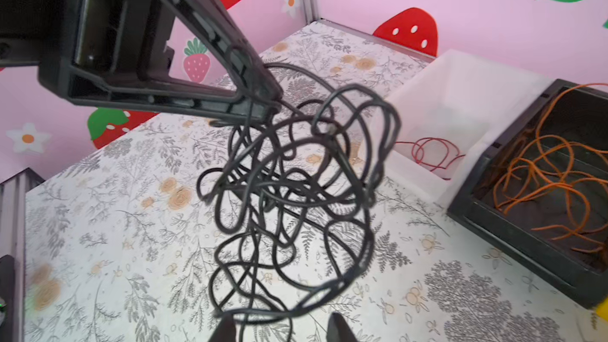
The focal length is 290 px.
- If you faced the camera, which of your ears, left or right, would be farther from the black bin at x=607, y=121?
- Right
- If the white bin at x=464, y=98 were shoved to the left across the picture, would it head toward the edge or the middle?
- The middle
